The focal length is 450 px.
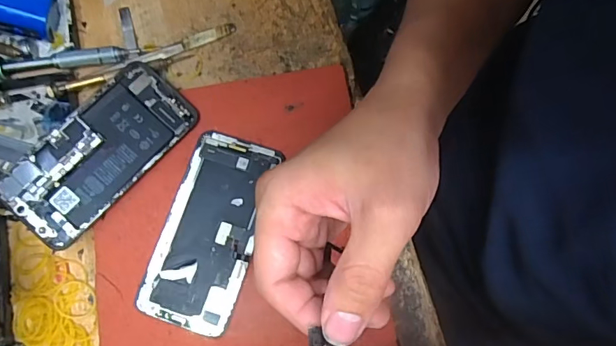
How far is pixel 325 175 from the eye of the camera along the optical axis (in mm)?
207

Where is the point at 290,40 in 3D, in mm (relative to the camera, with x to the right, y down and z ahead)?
(-15, -108, 374)

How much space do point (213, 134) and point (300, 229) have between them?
0.16 meters

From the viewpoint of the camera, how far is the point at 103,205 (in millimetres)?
322

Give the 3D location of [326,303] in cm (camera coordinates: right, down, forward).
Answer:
(0.8, 5.9, 20.4)

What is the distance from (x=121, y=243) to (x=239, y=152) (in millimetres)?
109

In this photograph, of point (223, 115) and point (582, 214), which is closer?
point (582, 214)

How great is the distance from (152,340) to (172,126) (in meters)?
0.15

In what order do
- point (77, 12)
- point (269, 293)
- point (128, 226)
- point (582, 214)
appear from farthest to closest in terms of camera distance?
point (77, 12) → point (128, 226) → point (582, 214) → point (269, 293)

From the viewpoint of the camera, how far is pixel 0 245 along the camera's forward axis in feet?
1.07

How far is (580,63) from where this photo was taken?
0.910 ft

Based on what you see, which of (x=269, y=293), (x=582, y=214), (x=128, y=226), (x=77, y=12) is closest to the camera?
(x=269, y=293)

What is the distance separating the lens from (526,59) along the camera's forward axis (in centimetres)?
31.0

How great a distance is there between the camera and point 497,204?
0.37 meters

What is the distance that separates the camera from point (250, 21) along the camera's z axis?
0.38 meters

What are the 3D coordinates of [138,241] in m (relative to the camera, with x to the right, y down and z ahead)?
(-0.124, 0.050, 0.327)

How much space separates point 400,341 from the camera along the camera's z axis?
12.39 inches

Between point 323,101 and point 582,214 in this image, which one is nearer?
point 582,214

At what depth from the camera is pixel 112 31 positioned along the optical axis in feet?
1.23

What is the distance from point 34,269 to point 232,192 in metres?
0.15

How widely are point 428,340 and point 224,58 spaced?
26.4 cm

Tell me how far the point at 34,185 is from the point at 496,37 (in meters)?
0.33

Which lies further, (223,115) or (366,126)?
(223,115)
